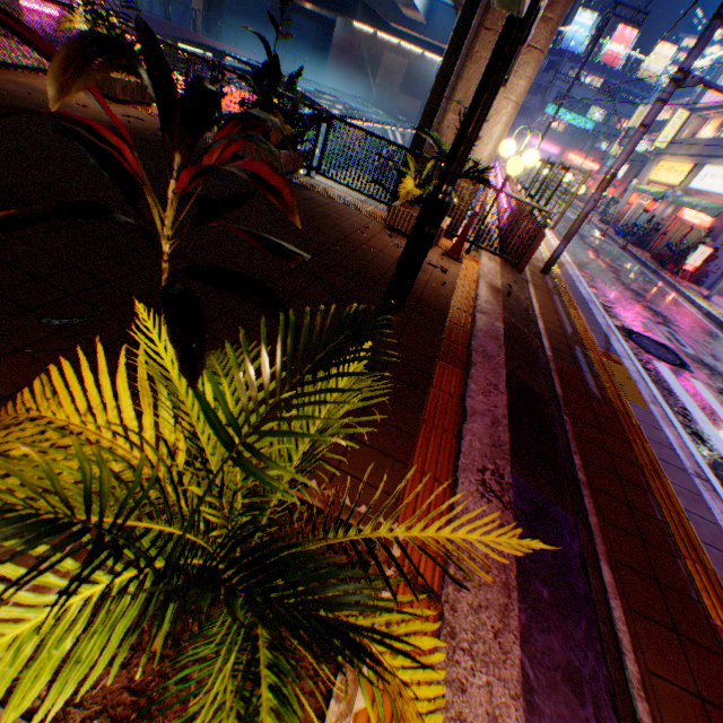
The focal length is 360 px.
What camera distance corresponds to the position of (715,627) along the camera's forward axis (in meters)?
2.51

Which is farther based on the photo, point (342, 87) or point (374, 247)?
point (342, 87)

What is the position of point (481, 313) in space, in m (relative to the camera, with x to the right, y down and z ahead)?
(1.65, -0.66, 4.96)

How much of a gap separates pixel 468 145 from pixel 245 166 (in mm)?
2765

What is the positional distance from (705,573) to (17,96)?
10.3 metres

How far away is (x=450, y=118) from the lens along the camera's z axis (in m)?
7.38

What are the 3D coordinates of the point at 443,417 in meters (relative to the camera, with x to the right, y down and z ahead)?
(0.68, 0.47, 3.01)

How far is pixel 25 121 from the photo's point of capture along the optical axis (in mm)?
4949

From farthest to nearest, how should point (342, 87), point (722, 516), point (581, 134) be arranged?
1. point (581, 134)
2. point (342, 87)
3. point (722, 516)

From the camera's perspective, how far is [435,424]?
9.49ft

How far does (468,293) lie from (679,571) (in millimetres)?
3917

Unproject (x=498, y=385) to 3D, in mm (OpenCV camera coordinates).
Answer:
(1369, 242, 3605)

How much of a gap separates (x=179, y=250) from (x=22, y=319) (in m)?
1.62

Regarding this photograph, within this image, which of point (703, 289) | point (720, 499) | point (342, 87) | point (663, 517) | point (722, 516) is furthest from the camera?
point (342, 87)

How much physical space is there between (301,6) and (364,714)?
6124cm

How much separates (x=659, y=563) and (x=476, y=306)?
336 centimetres

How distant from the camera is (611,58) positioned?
51.0 metres

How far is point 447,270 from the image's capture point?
6.14 metres

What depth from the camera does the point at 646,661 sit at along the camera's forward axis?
7.11 ft

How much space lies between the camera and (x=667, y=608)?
2512 millimetres

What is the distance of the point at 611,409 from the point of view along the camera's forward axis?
4.58 meters

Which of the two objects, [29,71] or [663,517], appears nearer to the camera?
[663,517]

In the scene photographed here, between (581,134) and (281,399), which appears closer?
(281,399)
